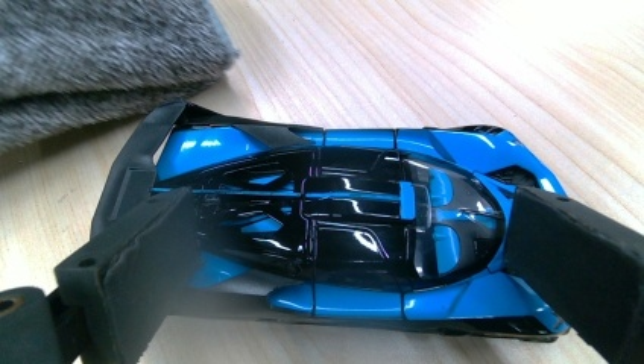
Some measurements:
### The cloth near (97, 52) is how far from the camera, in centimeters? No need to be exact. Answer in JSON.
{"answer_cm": 12}

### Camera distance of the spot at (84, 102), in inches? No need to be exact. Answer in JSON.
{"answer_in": 5}

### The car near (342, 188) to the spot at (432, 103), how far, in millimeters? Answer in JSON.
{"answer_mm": 81}

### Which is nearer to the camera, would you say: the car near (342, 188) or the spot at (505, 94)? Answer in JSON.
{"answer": "car near (342, 188)"}

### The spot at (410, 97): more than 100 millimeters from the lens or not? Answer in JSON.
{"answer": true}

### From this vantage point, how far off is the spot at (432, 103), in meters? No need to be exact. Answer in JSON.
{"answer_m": 0.15}

